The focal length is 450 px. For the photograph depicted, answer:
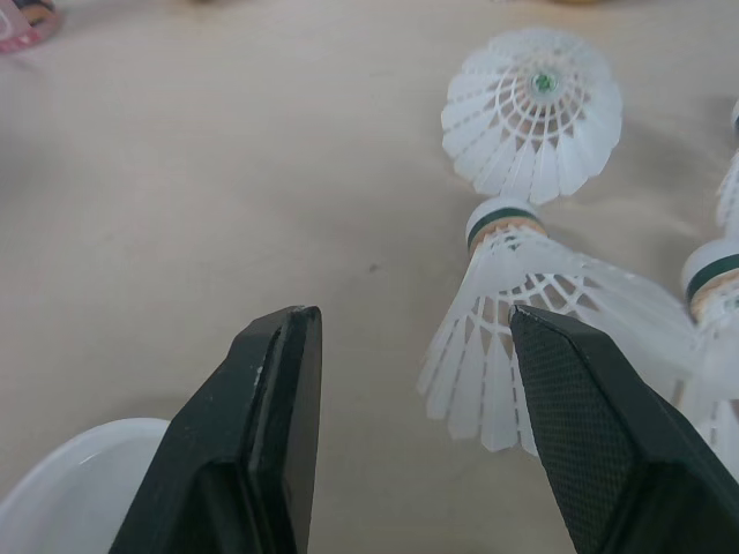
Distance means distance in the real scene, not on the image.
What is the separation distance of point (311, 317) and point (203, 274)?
93 millimetres

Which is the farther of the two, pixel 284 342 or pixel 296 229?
pixel 296 229

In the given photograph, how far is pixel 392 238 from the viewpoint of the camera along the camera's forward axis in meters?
0.167

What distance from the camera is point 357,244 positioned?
16.7cm

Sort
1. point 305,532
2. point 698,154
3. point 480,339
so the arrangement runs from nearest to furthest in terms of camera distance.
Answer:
1. point 305,532
2. point 480,339
3. point 698,154

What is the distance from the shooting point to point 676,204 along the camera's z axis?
0.516 feet

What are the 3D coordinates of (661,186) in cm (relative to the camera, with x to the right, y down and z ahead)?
(10.6, -3.3, 16.4)

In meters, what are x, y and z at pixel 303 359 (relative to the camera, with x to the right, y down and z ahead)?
(-0.011, 0.014, 0.076)

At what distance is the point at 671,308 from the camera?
0.128 m

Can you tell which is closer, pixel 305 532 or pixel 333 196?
pixel 305 532

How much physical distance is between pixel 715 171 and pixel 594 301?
0.082 m

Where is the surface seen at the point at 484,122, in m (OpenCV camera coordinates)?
(0.044, -0.059, 0.173)

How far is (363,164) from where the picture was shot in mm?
195

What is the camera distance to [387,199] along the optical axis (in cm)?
18.1

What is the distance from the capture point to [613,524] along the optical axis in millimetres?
61

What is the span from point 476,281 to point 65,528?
13.3 cm

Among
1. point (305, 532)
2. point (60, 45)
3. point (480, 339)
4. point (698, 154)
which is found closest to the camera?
point (305, 532)

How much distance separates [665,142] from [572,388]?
0.500 ft

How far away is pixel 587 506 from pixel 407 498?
41mm

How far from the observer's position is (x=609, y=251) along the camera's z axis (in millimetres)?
151

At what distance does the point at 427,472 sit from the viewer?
0.103 metres

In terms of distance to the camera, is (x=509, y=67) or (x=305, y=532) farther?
(x=509, y=67)

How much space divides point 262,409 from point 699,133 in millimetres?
200
